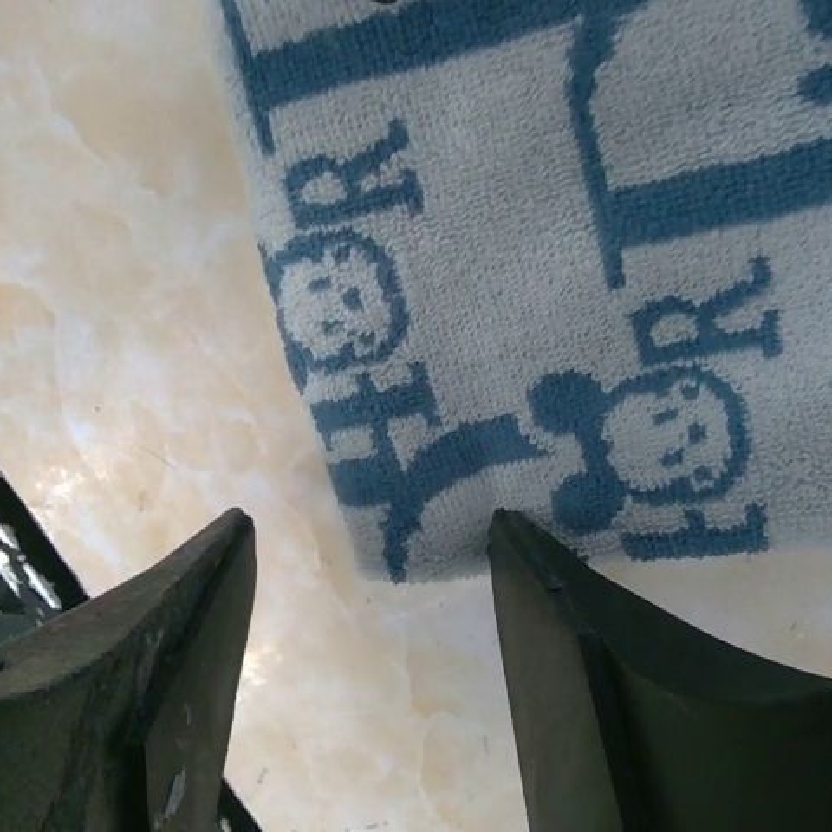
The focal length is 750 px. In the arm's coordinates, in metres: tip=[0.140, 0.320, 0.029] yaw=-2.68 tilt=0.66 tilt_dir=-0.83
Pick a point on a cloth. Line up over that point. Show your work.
Cloth: pixel (699, 243)
Spot straight below the gripper: (377, 521)
Error right in the image ≈ 0.055 m
Error up in the image ≈ 0.055 m
Image right, in the arm's axes = (cos(yaw), sin(yaw)) = (cos(-2.68), sin(-2.68)) = (-0.895, -0.445)
Image up, in the arm's axes = (-sin(yaw), cos(yaw)) = (0.445, -0.895)
Move = error right × image right + error up × image up = 0.055 × (-0.895, -0.445) + 0.055 × (0.445, -0.895) = (-0.025, -0.074) m
Target = tip + move = (0.140, 0.320) + (-0.025, -0.074) = (0.115, 0.246) m
Distance to move = √((-0.025)² + (-0.074)²) = 0.078 m
Lined up already (within 0.02 m)? 0.078 ≥ 0.02, so no
